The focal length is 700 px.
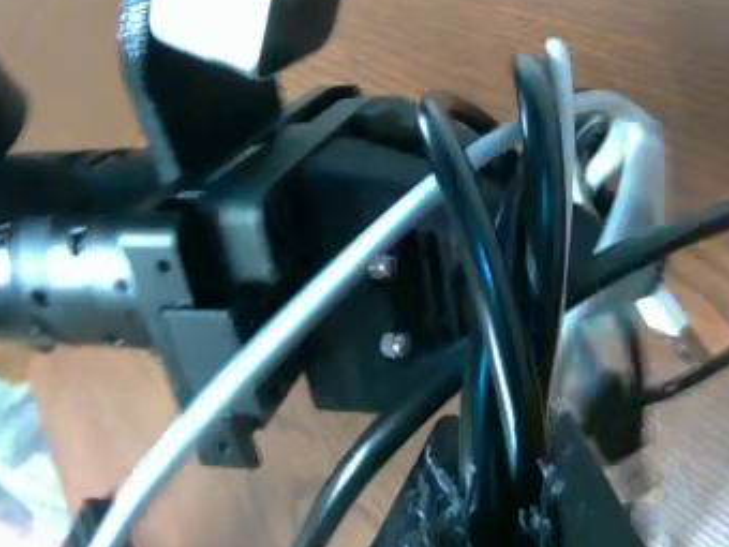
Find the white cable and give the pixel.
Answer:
[642, 189]

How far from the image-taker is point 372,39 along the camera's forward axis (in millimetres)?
573

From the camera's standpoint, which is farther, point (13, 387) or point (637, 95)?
point (13, 387)

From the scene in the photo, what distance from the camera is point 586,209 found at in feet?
0.53

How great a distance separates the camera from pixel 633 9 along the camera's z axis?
367mm

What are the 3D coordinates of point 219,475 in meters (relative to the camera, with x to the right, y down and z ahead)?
(-0.107, 0.153, 0.570)

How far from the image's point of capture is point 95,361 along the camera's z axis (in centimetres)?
83.1

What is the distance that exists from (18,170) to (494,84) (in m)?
0.32

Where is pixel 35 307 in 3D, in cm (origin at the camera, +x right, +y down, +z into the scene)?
(-7.6, 0.8, 18.0)

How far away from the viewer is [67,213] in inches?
7.03

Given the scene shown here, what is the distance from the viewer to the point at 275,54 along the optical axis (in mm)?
142

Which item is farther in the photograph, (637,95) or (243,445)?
(637,95)

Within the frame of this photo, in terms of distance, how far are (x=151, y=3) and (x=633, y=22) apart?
0.31 meters

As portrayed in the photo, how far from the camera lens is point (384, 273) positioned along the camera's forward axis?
0.15 meters

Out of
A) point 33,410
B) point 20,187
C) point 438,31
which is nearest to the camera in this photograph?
point 20,187

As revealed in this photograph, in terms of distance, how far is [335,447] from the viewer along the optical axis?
0.47m

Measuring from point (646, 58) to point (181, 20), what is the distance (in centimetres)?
29.3

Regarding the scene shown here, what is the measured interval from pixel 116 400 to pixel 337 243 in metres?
0.66
